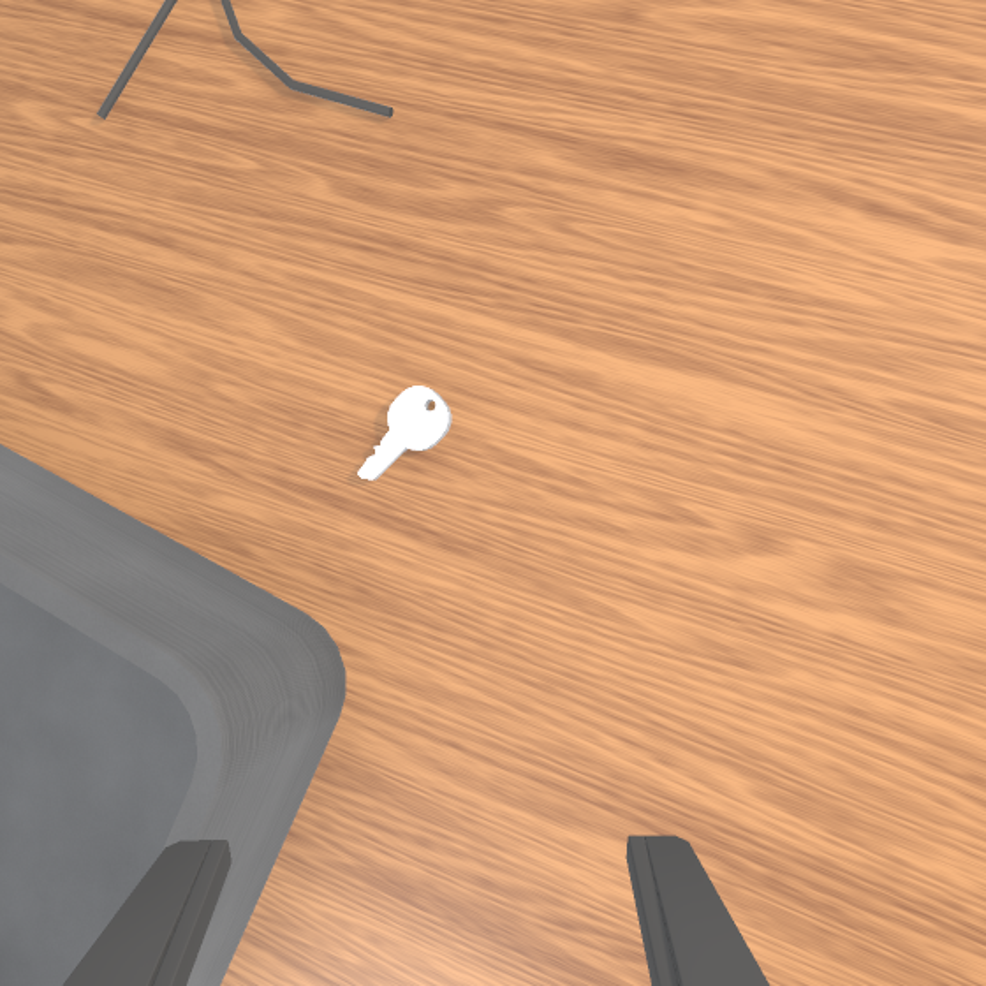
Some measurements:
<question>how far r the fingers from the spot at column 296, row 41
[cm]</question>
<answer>27.7 cm</answer>
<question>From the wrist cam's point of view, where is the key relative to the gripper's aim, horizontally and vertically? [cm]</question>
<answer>1.8 cm to the left / 1.4 cm up</answer>
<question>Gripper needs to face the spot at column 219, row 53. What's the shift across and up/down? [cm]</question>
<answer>8.9 cm to the left / 13.4 cm up</answer>
